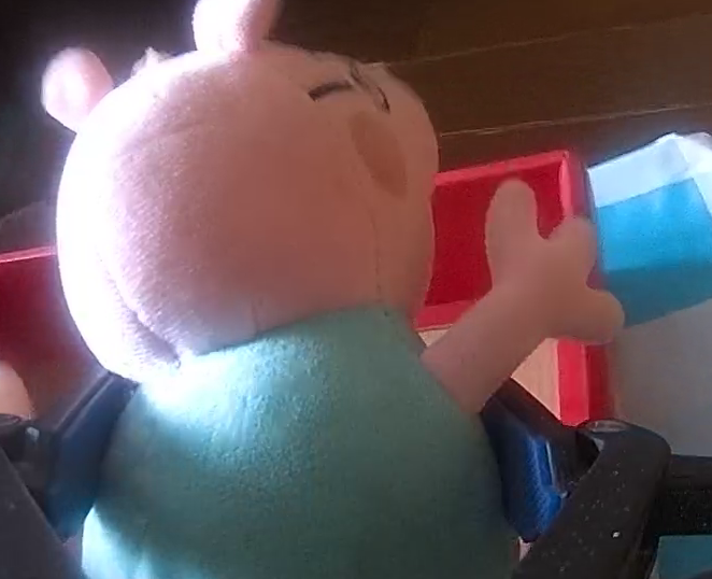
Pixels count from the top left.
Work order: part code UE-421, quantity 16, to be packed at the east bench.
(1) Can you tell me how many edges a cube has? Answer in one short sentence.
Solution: A cube has twelve edges.
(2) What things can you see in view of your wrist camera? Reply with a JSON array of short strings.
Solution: ["plush toy", "red-edged box or tray", "blue and white object", "black and blue gripper fingers", "brown wooden surface"]
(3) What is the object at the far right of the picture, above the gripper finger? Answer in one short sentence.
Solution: It is a light blue and white object that looks like a box or packet.
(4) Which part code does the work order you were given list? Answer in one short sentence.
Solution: The part code is UE-421.
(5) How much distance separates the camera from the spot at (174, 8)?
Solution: About 1.032 m
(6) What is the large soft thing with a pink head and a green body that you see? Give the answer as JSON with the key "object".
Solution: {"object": "plush pig toy"}
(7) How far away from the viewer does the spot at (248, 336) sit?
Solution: About 0.109 m
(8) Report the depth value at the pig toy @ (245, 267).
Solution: About 0.107 m
